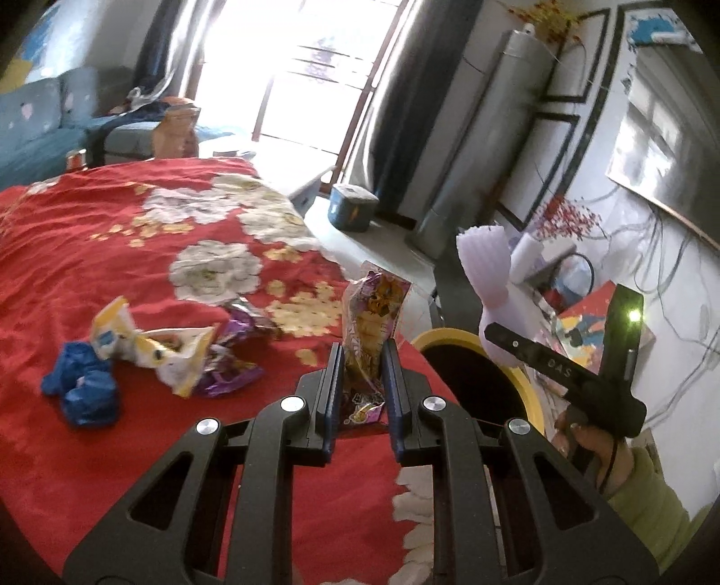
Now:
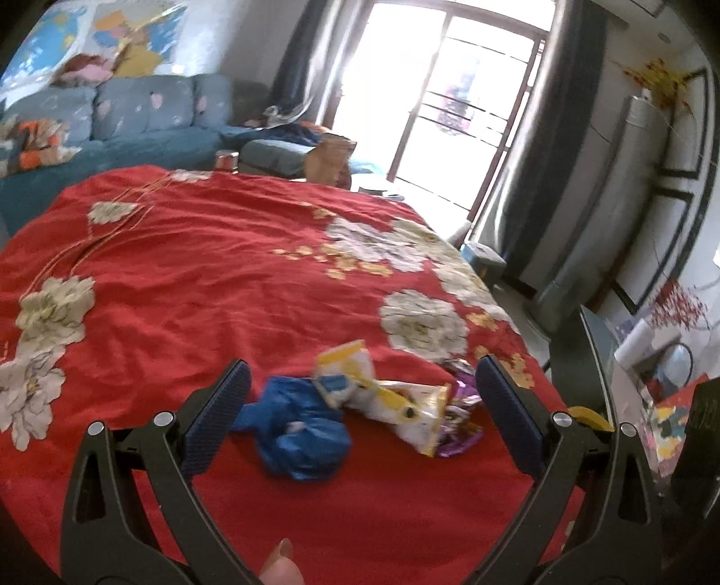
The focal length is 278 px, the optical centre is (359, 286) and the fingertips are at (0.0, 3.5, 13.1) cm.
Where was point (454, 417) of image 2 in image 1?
[214, 356]
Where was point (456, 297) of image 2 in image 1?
[255, 236]
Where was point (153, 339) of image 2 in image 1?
[8, 340]
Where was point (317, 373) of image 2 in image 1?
[96, 333]
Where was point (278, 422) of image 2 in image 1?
[69, 379]
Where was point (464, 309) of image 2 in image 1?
[262, 247]
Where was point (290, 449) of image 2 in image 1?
[73, 400]
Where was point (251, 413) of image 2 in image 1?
[53, 376]
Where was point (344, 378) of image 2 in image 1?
[110, 333]
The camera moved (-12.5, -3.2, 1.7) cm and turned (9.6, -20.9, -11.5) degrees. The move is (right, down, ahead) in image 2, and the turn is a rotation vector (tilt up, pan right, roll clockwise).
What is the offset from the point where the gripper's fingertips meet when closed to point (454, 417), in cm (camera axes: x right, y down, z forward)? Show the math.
Same point in image 1: (214, 356)
Lens distortion: too large to triangulate
Estimated depth ≈ 19.3 cm
Right of the camera ≈ 7.5 cm
Down from the camera ≈ 10.4 cm
Offset = (right, down, depth) − fingertips = (7.5, 10.4, 19.3) − (0.0, 3.5, 13.1) = (7.5, 6.9, 6.2) cm
Would the fingertips close on that exact spot? no
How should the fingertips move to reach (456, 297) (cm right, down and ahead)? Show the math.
Same point in image 1: (255, 236)
Lens distortion: too large to triangulate
Estimated depth ≈ 36.0 cm
Right of the camera ≈ 13.1 cm
Down from the camera ≈ 1.4 cm
Offset = (right, down, depth) − fingertips = (13.1, 1.4, 36.0) − (0.0, 3.5, 13.1) = (13.1, -2.1, 22.9) cm
Would the fingertips close on that exact spot? no
